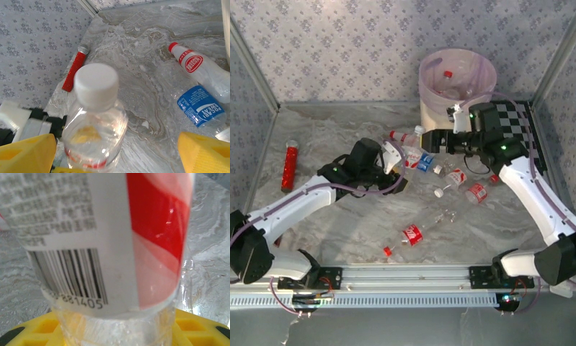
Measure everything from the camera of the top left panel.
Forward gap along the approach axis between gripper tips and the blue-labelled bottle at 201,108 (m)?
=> 0.154
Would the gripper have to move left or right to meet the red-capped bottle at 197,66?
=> right
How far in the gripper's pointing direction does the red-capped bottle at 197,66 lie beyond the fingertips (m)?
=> 0.224
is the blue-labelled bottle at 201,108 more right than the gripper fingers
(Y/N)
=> Y
